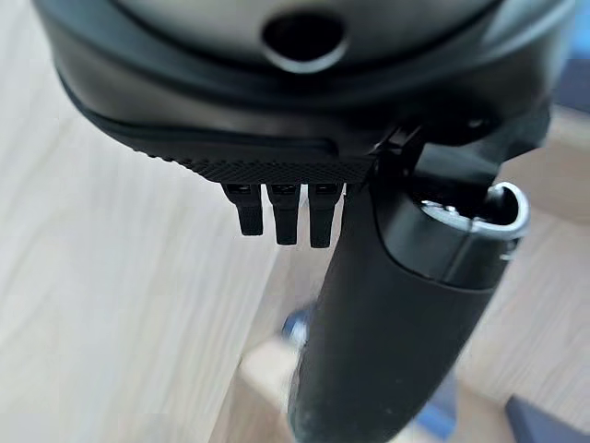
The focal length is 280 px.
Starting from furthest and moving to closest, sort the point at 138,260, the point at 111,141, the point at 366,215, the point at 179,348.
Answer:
the point at 179,348
the point at 138,260
the point at 111,141
the point at 366,215

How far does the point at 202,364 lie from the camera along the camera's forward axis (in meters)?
0.34

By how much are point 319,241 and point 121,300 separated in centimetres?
19.8

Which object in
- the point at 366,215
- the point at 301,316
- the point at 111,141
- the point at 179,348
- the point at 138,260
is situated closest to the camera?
the point at 366,215

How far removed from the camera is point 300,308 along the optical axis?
1.587 ft

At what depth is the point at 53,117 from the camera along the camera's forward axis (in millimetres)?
176

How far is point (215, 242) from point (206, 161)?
0.23 meters

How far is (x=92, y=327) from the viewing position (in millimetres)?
240

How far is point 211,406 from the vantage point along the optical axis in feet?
1.25

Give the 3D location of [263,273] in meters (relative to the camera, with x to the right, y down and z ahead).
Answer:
(-0.058, 0.051, 0.351)

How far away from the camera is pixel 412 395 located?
0.07 metres

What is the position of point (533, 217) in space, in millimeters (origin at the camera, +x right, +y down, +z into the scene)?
(334, -23, 418)

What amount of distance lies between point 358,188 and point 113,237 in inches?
9.17

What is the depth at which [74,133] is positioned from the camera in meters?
0.18

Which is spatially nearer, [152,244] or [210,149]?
[210,149]

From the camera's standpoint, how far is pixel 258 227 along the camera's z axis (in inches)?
6.57

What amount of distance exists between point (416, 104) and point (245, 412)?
0.51 meters

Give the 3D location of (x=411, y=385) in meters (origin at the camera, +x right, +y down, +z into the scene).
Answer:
(0.025, 0.037, 0.068)

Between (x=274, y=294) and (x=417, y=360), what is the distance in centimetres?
33.8

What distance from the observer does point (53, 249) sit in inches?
7.96

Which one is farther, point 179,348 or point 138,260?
point 179,348

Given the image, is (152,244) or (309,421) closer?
(309,421)
